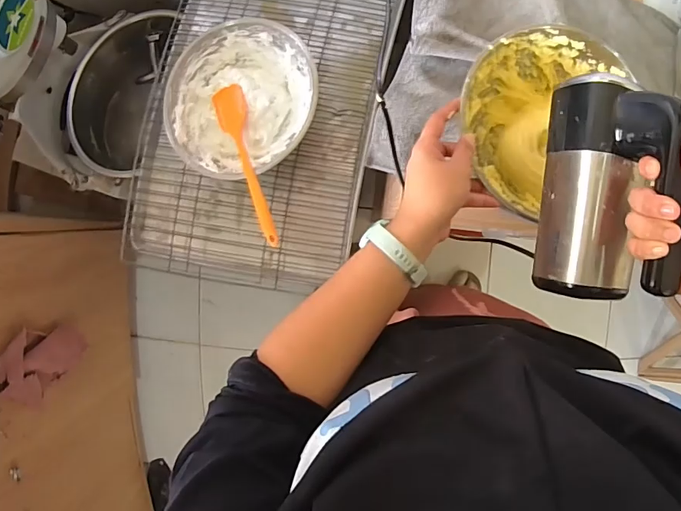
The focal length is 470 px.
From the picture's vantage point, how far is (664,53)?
1.621 feet

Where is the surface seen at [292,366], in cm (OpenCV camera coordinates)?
(-4.0, 8.2, 35.2)

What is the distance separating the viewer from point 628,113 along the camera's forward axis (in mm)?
294

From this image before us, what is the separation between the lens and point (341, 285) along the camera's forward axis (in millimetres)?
371

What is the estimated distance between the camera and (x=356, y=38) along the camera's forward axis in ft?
2.548

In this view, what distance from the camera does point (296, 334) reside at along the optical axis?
14.23 inches

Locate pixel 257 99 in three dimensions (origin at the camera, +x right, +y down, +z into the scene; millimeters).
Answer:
(-140, -233, 701)

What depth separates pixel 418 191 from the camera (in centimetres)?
39.4

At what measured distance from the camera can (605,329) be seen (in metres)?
1.255

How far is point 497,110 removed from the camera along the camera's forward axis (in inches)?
19.64

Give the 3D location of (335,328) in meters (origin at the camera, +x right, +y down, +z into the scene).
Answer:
(-0.005, 0.055, 0.359)

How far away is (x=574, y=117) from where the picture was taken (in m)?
0.338
